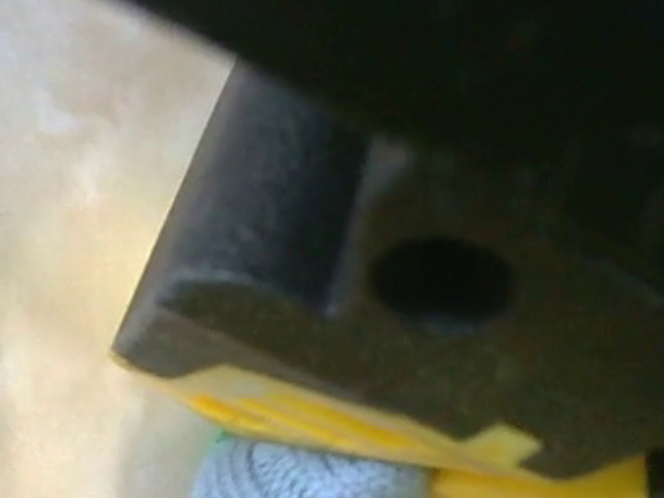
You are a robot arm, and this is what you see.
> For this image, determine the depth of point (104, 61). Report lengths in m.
about 0.100 m
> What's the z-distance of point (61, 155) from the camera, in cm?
about 9.6 cm
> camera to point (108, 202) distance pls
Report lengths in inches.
about 3.9 in
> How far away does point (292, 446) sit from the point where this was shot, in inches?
about 2.9 in
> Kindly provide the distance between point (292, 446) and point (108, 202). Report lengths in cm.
about 4.4 cm
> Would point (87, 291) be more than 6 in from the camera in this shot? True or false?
false
